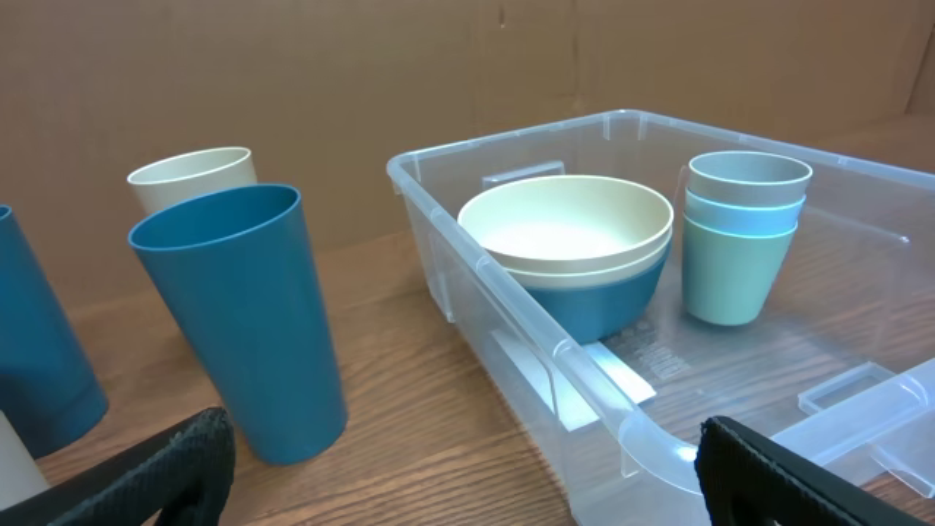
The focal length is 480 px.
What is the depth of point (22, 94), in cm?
43.8
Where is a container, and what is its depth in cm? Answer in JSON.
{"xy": [820, 373], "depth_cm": 32.8}
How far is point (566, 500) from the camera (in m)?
0.269
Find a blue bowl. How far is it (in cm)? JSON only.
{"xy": [592, 311], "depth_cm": 34.0}
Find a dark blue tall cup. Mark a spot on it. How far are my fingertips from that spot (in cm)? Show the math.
Where the fingertips would meet: pixel (464, 432), depth ≈ 9.5 cm
Dark blue tall cup: pixel (222, 249), depth ≈ 23.0 cm
Ahead = object depth − fingertip depth = 23.0 − 9.5 = 13.5 cm
Right of the fingertips ≈ -11.9 cm
Down from the fingertips ≈ -4.1 cm
Distance = √(ahead² + right² + down²) = √(13.5² + (-11.9)² + (-4.1)²) = 18.5 cm
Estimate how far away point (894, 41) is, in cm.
78.8
